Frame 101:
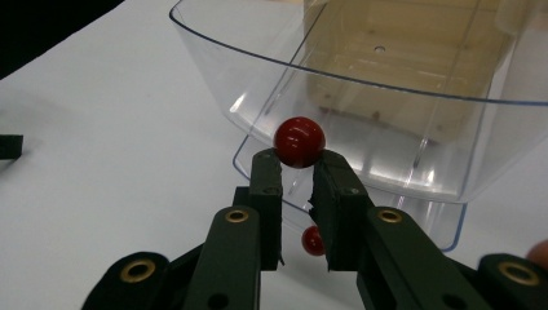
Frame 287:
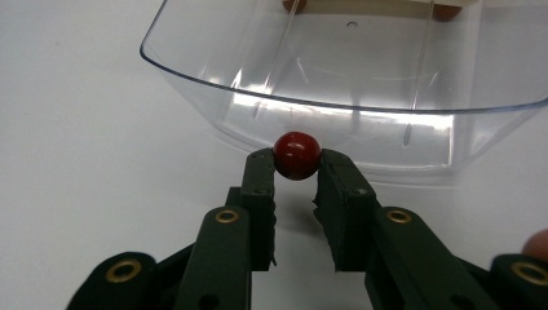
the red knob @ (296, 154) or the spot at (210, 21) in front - The red knob @ (296, 154)
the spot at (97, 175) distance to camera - 16 cm
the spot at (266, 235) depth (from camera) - 7 cm
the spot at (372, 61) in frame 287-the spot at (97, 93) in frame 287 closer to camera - The spot at (372, 61) in frame 287
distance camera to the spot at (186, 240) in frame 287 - 12 cm
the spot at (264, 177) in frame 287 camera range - 8 cm
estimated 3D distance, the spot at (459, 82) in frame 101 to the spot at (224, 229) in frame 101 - 28 cm
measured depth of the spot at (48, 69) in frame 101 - 39 cm
